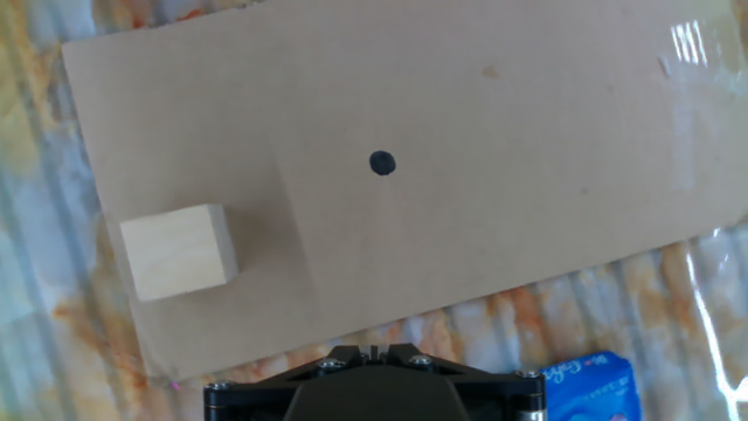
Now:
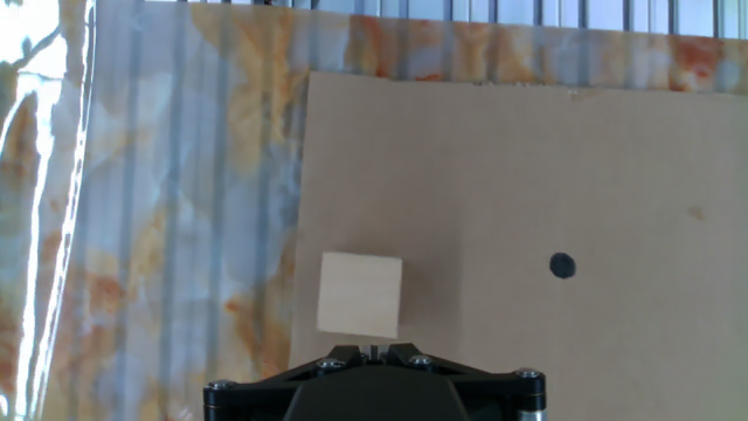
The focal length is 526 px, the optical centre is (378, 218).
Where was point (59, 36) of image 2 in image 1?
out of view
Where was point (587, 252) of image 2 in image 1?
[402, 141]
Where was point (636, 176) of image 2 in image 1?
[422, 56]
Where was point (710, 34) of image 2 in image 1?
out of view
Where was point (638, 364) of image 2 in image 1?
[476, 231]
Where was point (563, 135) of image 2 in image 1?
[343, 35]
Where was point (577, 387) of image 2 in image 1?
[429, 271]
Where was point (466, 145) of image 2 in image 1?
[251, 73]
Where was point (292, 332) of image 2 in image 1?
[134, 317]
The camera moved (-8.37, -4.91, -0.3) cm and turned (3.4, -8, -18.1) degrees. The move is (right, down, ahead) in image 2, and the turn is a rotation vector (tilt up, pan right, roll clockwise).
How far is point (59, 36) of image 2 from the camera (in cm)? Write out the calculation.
In image 1: out of view, so can't triangulate
Depth: about 48.0 cm
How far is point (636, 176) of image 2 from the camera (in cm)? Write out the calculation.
In image 1: (422, 56)
Lens distortion: small
Without the rotation = (422, 56) rotated by (-3.4, 8, 18.1) degrees = (539, 119)
Disparity in x = 539 - 636 = -97 px
Pixels from centre = 539 - 378 = 161 px
Depth = (focal length * move right - pixels from centre * move ahead) / disparity = (526 * (-8.37) - 161 * (-0.3)) / (-97) = (-4402.62 - (-48.3)) / (-97) = -4354.32 / (-97) = 44.9 cm
